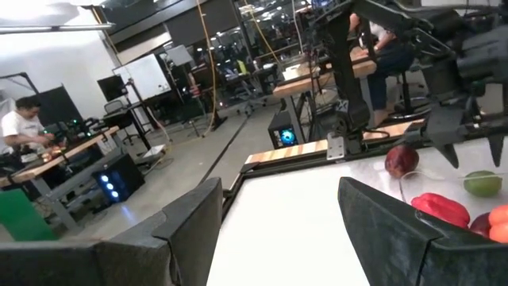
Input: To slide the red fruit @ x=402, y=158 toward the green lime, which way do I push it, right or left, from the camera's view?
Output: Right.
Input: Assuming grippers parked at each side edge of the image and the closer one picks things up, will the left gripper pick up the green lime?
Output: No.
